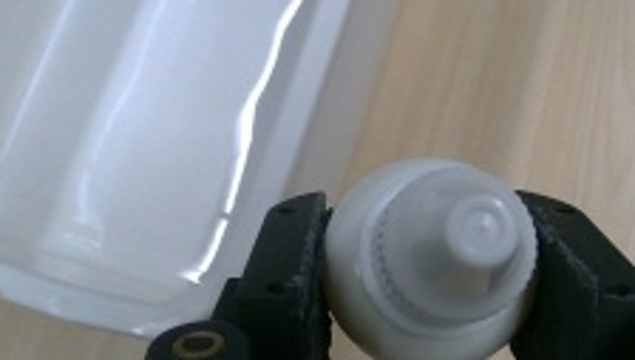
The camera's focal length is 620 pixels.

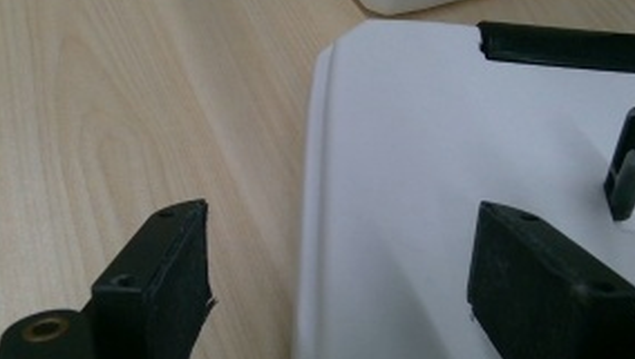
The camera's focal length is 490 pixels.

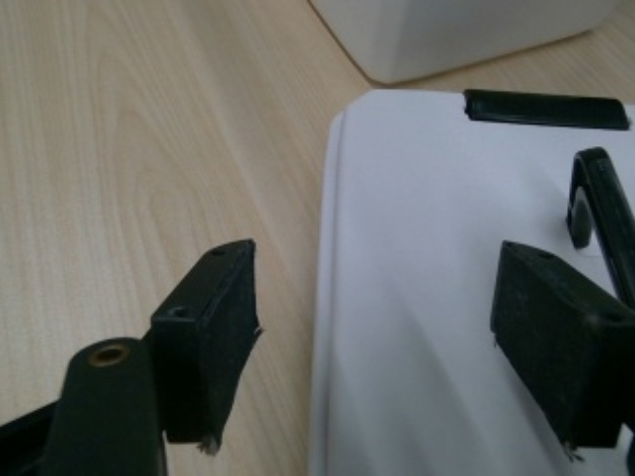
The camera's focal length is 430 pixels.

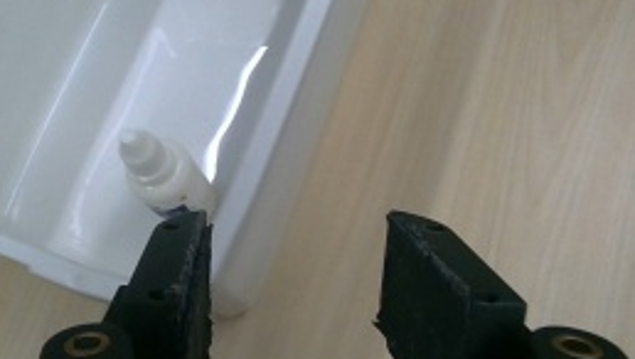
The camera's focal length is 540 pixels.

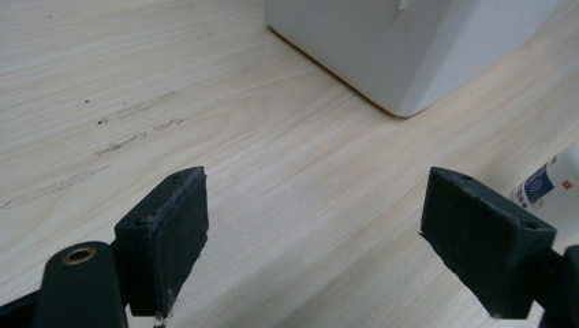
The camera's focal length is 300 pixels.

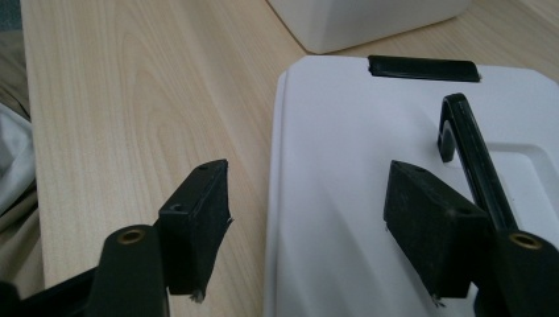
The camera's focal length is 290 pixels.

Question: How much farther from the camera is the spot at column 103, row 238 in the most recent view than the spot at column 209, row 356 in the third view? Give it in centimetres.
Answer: 7.1cm.

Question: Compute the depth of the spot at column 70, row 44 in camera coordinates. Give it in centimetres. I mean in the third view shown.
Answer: 22.6cm.

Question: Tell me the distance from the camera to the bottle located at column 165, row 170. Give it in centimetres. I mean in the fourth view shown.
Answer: 22.7cm.

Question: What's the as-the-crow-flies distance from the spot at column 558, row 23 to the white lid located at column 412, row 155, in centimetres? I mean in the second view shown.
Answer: 12.6cm.

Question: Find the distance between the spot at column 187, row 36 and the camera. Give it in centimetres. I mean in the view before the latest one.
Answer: 24.5cm.

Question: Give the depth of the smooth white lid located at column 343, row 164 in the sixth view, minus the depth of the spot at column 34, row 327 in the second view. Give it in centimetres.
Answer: 8.0cm.

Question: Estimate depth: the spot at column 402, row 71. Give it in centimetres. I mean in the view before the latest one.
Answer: 16.9cm.

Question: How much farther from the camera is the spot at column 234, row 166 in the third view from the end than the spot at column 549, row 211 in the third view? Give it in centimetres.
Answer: 13.6cm.

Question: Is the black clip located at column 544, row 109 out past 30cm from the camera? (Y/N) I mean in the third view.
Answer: N.

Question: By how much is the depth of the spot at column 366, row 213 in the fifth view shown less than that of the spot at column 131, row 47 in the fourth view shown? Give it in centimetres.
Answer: 15.9cm.

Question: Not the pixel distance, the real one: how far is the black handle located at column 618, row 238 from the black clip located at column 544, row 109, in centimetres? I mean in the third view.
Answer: 9.3cm.

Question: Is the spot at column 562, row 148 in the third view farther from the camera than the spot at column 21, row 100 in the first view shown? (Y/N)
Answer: N.

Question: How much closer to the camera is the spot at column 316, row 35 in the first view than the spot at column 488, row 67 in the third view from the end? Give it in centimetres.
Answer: 15.7cm.

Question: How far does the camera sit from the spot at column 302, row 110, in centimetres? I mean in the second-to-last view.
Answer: 20.2cm.

